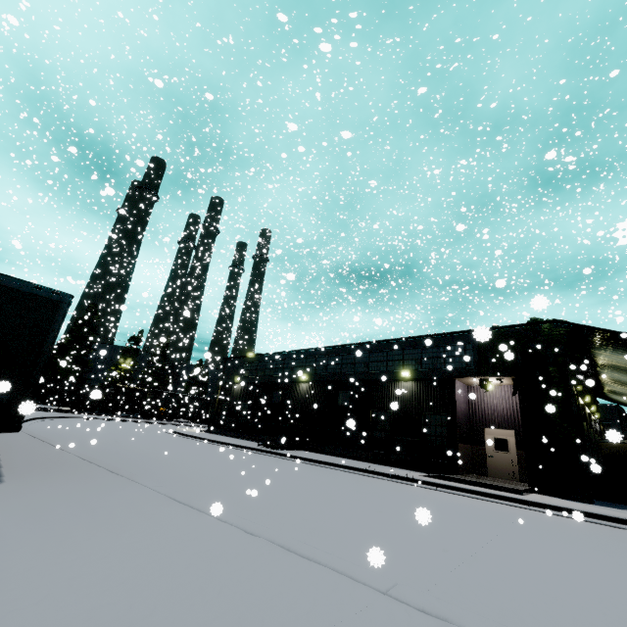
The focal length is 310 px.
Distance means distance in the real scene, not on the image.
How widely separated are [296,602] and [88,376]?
73.9m

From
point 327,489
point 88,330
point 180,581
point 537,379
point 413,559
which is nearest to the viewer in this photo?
point 180,581

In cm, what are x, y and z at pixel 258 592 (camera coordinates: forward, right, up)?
(305, -54, -271)

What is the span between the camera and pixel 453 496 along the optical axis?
12.3 m

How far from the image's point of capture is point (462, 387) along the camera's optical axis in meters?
18.6

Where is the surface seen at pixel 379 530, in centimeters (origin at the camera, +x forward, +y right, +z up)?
(655, 138, -453)

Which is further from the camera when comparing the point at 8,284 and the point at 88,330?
the point at 88,330

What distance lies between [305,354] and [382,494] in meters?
16.5

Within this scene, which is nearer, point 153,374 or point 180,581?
point 180,581

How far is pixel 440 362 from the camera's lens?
61.9 feet

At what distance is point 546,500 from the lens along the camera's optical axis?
12.3 metres

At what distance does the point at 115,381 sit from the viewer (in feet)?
190

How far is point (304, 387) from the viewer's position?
25594 millimetres

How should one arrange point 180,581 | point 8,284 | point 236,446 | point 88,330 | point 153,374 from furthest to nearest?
point 153,374 > point 88,330 > point 236,446 > point 8,284 > point 180,581

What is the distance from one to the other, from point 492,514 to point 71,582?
10.9 m

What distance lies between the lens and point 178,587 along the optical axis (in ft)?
9.78

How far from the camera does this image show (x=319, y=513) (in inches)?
288

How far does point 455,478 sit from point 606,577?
9709 mm

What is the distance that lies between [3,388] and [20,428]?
2.35 m

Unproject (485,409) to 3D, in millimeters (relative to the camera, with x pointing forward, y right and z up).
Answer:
(18109, 9932, -5518)

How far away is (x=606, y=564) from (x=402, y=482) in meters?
8.65

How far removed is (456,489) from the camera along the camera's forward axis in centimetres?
1312

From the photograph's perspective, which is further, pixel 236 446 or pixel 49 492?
pixel 236 446
